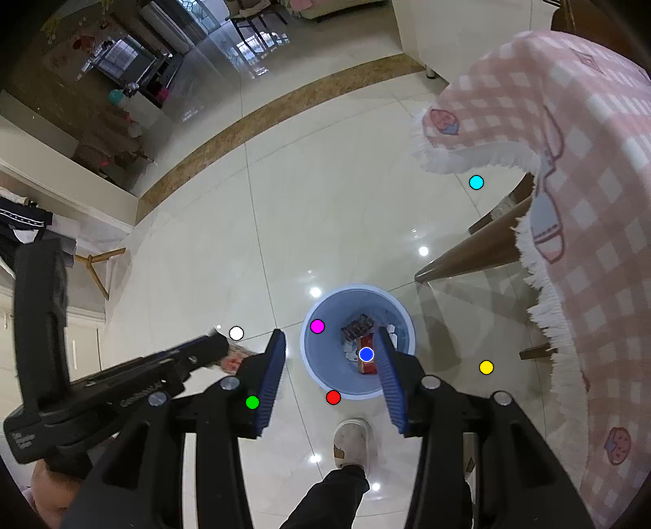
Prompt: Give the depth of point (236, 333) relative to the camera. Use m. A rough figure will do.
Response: 0.88 m

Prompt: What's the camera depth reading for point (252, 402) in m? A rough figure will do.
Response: 0.08 m

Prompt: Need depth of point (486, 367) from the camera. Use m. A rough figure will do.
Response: 0.60 m

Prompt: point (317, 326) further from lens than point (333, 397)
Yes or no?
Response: No

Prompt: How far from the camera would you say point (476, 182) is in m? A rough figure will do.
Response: 0.74 m

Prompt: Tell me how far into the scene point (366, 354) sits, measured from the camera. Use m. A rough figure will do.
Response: 0.67 m

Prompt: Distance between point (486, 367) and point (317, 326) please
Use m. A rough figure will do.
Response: 0.52 m

